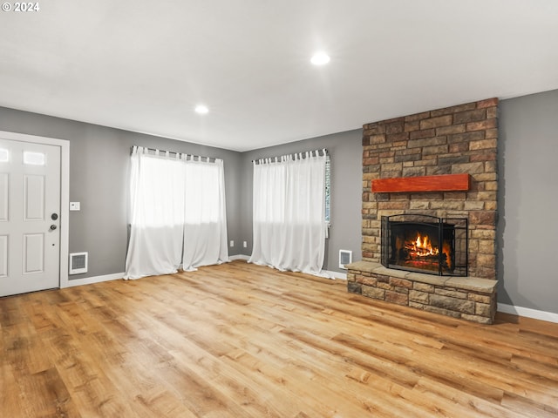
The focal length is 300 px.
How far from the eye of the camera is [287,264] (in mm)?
5637

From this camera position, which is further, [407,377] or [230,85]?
[230,85]

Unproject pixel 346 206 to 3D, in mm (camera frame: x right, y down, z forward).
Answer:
(1130, -36, 4945)

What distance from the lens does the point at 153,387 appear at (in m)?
1.98

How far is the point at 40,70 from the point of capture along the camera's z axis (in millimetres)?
2812

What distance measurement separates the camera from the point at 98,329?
9.52 ft

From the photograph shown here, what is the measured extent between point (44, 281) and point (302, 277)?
152 inches

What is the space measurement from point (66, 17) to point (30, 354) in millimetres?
2585

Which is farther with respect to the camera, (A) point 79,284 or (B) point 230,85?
(A) point 79,284

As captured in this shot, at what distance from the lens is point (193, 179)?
586cm

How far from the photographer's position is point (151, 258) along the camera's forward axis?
5.19 meters

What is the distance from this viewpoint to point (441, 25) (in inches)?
82.7

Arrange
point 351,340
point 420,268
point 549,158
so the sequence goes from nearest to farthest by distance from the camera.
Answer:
point 351,340 → point 549,158 → point 420,268

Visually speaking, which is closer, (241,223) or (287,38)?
(287,38)

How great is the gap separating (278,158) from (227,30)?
384 cm

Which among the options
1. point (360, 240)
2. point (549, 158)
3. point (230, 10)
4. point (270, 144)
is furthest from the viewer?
point (270, 144)

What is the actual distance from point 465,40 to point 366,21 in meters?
0.85

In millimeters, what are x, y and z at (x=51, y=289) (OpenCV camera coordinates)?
(-3277, 1159, 4250)

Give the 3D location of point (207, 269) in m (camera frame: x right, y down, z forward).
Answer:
(-1.38, 1.16, 5.67)

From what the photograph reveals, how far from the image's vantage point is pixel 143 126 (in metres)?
4.75

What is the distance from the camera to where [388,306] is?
3668mm

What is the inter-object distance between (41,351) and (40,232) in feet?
7.73

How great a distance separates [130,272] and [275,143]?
11.5ft
